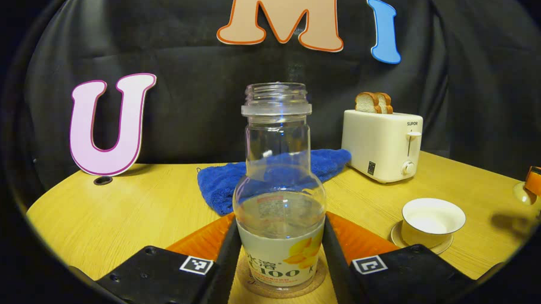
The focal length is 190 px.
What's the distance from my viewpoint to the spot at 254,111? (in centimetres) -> 9.9 centimetres
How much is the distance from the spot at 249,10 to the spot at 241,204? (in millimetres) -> 506 millimetres
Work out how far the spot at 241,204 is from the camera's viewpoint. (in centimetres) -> 11.3 centimetres
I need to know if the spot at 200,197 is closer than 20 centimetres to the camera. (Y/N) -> N
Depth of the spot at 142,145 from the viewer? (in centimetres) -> 43.4 centimetres
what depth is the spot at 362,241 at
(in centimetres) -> 9.6 centimetres
